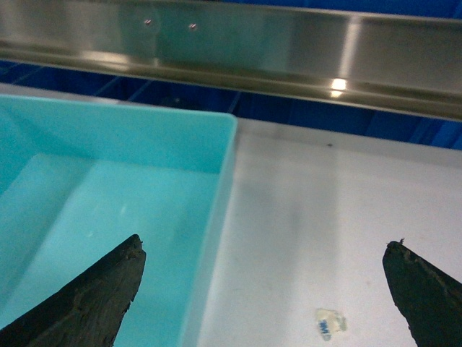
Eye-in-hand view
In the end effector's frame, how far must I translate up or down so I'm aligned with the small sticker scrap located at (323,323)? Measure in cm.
Down by 18.4 cm
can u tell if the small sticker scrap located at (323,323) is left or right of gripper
Right
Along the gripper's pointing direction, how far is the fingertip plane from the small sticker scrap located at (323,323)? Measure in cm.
Approximately 9.2 cm
